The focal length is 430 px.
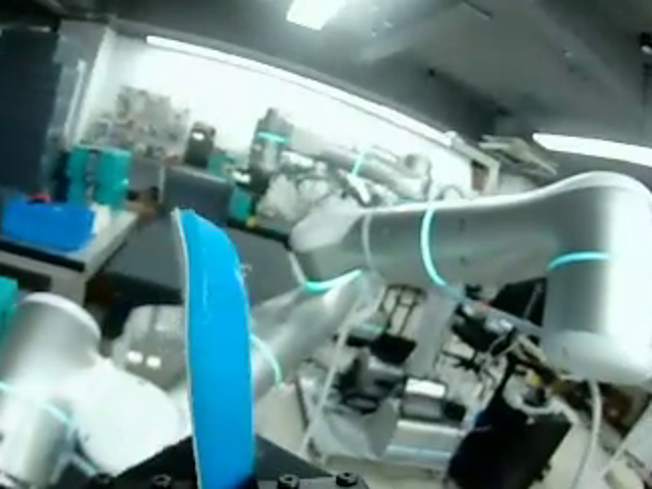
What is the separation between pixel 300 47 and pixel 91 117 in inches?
136.86

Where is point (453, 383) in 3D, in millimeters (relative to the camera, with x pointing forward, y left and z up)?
(2399, -801, -801)

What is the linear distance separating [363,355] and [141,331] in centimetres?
150.3

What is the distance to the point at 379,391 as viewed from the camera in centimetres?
232.5

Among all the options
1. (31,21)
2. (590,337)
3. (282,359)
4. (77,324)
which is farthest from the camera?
(31,21)

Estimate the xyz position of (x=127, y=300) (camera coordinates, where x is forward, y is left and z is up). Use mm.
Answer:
(1214, 613, -171)

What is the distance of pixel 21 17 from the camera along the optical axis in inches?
177.19

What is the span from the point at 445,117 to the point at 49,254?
6208 mm

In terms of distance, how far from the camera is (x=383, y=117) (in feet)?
20.835

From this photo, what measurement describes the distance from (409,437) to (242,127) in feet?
17.645

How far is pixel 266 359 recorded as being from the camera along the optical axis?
1.636 ft

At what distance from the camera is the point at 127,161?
80.46 inches

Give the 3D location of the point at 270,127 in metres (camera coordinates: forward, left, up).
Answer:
(1.475, 0.184, 0.419)

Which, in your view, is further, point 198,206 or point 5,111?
point 198,206

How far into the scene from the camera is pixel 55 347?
32.9 cm

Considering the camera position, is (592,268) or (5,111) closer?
(592,268)

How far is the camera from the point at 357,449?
185.5 centimetres

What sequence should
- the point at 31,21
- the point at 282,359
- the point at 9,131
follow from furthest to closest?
the point at 31,21, the point at 9,131, the point at 282,359

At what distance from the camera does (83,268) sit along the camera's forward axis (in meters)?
1.211

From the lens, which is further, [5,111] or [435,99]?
[435,99]

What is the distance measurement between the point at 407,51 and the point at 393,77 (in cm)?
67.1

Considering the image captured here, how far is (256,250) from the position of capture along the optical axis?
2124 millimetres

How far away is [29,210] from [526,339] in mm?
2399
